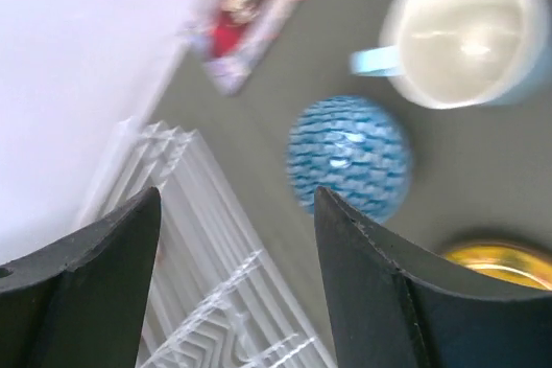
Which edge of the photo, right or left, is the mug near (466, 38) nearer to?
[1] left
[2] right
[2] right
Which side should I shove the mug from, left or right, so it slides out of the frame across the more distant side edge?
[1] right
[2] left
[1] right
